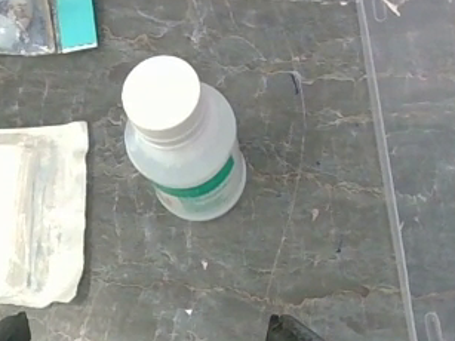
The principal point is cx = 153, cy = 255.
Input: What would the coordinates of the white bottle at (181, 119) be in the camera's reference frame (x forward, y right, z down), in cm?
Output: 22.3, 1.0, -4.7
